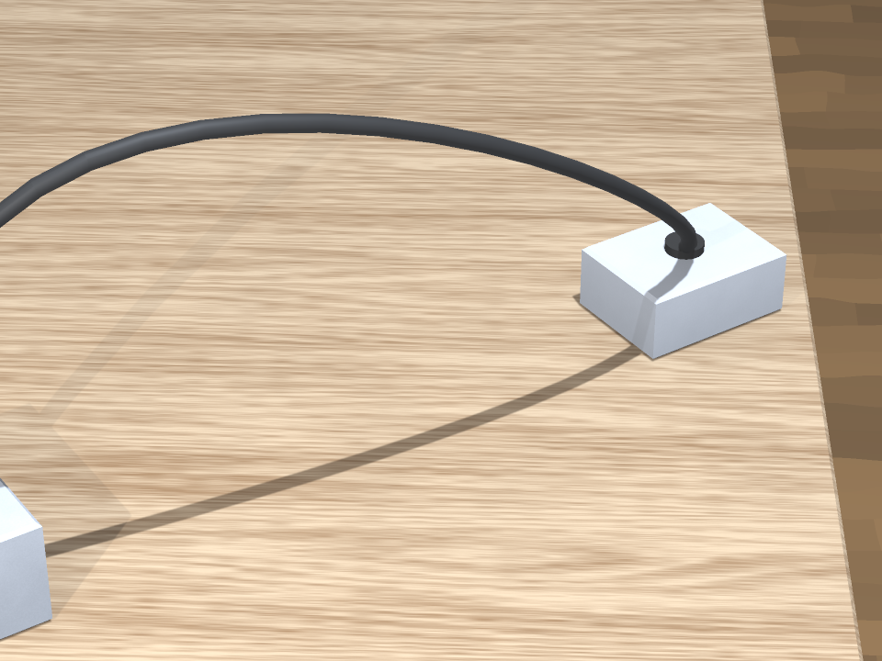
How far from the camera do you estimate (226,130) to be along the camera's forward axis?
103.1 cm

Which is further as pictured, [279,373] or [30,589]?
[279,373]

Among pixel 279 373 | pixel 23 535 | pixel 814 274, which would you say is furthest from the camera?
pixel 814 274

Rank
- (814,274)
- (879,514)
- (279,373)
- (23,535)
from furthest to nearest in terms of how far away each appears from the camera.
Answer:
(814,274)
(879,514)
(279,373)
(23,535)

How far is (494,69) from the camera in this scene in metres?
1.585

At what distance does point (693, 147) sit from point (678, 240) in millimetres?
183

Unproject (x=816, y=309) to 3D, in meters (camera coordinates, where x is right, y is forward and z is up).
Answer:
(0.403, 2.702, 0.022)

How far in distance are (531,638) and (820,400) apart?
24.0cm

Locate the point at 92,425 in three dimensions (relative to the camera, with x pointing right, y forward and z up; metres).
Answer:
(-0.175, 1.265, -0.048)

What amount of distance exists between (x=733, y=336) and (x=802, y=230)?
153.0 cm

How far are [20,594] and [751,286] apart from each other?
0.432 m

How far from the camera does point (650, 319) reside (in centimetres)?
130.1

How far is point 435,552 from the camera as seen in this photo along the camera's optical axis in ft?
3.873

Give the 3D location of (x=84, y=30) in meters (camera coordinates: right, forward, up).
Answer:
(-0.231, 1.629, 0.194)

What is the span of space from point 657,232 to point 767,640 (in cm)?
29.3

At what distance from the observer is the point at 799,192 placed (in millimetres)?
2909

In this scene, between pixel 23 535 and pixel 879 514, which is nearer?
pixel 23 535

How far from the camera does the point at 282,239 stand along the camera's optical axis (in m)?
1.414

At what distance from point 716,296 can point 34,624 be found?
404 millimetres

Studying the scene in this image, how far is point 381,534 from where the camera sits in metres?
1.192

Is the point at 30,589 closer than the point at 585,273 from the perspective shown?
Yes

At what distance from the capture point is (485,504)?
1211 millimetres

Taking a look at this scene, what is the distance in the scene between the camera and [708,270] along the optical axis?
4.319ft
